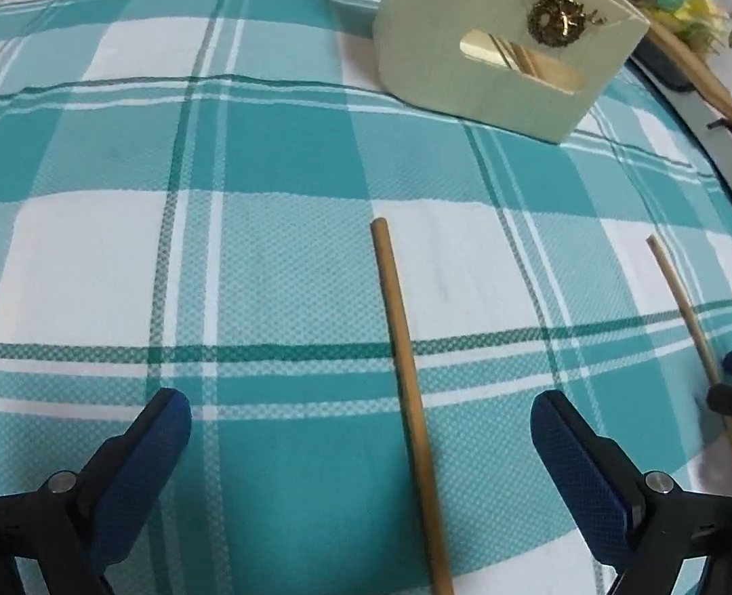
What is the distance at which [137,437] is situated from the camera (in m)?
0.082

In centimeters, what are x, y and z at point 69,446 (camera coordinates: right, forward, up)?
(-10.4, 11.4, -5.4)

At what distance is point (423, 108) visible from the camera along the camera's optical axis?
25.2cm

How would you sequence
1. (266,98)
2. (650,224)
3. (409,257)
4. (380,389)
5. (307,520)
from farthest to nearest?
(650,224) > (266,98) > (409,257) > (380,389) > (307,520)

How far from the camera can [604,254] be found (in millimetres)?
237

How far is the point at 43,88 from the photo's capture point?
0.179m

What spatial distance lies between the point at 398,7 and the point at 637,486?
27.1 cm

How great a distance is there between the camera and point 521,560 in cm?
13.7

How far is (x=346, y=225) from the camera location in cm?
19.1

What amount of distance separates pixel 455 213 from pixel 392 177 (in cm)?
3.8

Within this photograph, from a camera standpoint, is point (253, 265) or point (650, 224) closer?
point (253, 265)

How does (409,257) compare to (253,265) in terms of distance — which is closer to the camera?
(253,265)

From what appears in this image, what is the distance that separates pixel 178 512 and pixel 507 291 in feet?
0.561

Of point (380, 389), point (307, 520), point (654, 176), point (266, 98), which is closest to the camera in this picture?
point (307, 520)

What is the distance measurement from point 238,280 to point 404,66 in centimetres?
17.0

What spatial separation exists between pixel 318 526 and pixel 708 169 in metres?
0.586

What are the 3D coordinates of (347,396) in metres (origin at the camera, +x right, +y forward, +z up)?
(-0.007, 0.154, -0.037)

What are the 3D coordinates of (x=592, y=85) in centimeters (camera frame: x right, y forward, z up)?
(15.8, 23.0, 14.3)

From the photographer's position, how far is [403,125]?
0.776ft

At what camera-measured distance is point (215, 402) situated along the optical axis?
0.139 m

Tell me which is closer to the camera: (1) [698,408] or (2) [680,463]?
(2) [680,463]

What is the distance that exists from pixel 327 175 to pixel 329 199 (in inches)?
0.62

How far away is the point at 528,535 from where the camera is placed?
0.467 ft
